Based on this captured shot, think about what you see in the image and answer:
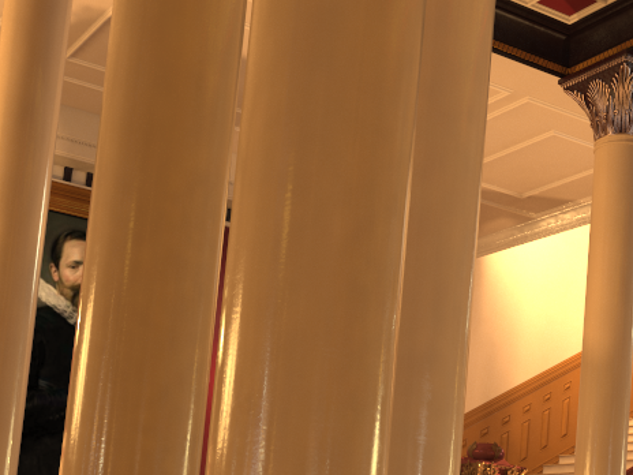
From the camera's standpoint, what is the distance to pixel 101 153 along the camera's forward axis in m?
3.08

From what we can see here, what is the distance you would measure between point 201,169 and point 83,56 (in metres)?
7.55

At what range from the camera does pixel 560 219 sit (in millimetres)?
13212

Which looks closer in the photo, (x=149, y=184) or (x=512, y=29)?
(x=149, y=184)

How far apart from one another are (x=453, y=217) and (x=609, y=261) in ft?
17.0

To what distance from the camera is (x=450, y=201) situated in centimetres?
344

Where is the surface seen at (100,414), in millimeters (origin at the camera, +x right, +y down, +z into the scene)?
(-516, 423, 2826)

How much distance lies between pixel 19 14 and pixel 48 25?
6.0 inches

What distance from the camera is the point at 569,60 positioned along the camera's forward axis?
900cm

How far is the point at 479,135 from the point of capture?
357cm

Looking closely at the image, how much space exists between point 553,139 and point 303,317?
940 centimetres

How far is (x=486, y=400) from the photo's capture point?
1409 centimetres

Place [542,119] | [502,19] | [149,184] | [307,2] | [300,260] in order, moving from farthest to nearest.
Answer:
[542,119]
[502,19]
[149,184]
[307,2]
[300,260]

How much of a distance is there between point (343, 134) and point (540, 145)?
937 cm

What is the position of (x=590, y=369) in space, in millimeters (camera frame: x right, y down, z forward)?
(1905, 908, 8194)

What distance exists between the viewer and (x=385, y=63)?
234 cm

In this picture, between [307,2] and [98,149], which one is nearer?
[307,2]

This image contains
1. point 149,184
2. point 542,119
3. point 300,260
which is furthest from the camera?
point 542,119

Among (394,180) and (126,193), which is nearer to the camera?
(394,180)

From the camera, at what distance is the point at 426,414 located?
3.26 metres

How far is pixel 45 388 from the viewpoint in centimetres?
1103

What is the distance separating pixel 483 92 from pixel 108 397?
1486mm

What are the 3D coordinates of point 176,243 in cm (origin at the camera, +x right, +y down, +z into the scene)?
(-34, 2, 296)
